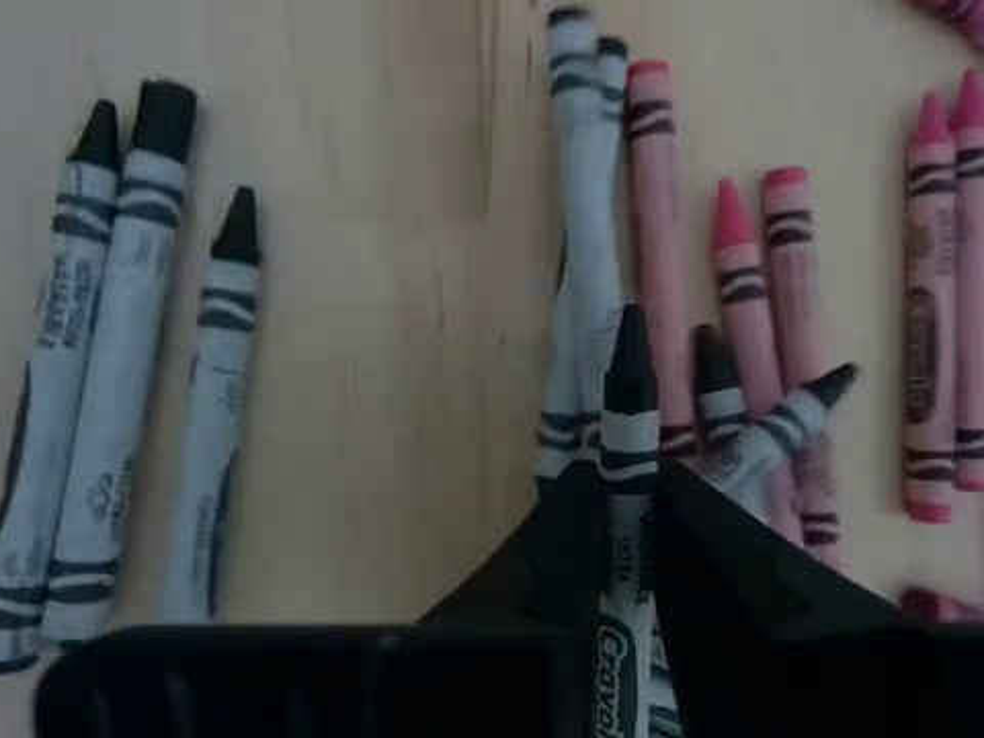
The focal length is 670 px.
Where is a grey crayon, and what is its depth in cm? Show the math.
Position in the image: (5, 648)
Edges: (0, 673), (99, 101)
Apparent size = sqrt((99 - 0)^2 + (673 - 101)^2) = 581 px
True size ≈ 8.9 cm
Distance = focal length * true size / apparent size = 670 * 8.9 / 581 = 10.3 cm
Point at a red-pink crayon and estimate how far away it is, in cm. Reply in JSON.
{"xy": [736, 255], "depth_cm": 12.9}
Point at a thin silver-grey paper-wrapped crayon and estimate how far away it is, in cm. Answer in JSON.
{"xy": [226, 314], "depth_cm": 10.8}
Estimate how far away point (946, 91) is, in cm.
14.6
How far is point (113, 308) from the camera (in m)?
0.104
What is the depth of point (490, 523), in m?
0.123
